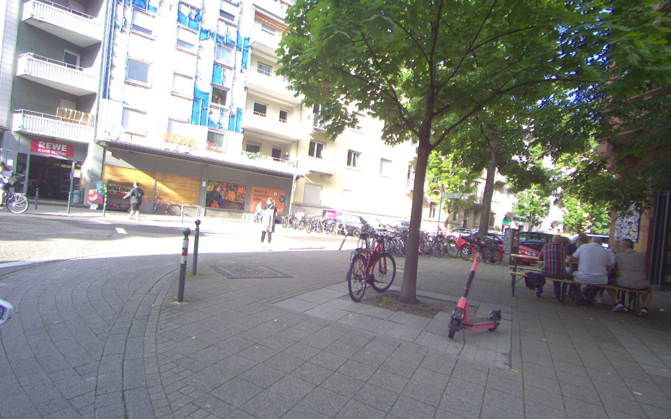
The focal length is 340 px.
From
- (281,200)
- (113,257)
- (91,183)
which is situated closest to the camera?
(113,257)

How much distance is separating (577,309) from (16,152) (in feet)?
80.4

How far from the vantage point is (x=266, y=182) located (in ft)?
83.1

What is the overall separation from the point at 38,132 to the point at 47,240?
44.8ft

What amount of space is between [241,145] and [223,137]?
129cm

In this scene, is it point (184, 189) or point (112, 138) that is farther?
point (184, 189)

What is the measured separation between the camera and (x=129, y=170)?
20059 mm

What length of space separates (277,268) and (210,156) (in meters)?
15.6

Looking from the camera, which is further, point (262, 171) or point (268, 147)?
point (268, 147)

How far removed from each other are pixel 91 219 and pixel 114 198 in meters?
6.12

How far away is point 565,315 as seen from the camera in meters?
5.85

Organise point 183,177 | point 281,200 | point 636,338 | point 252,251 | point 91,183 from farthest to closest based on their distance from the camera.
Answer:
1. point 281,200
2. point 183,177
3. point 91,183
4. point 252,251
5. point 636,338

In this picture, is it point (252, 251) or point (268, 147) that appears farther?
point (268, 147)

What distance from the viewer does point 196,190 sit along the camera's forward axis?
22.4 meters

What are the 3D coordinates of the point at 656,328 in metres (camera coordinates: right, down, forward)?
(5.14, 1.70, 5.55)

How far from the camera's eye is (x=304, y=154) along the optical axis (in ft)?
89.4

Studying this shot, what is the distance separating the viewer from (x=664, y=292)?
30.5 feet

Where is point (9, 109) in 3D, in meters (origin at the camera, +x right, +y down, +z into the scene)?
(-16.78, -5.41, 17.66)

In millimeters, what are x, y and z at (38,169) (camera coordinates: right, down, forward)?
(-19470, -3067, 22465)

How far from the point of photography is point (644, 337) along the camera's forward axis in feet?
16.1

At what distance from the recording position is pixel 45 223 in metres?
11.0

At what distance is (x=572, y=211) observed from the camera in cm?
5081

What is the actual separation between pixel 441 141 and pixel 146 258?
631 cm
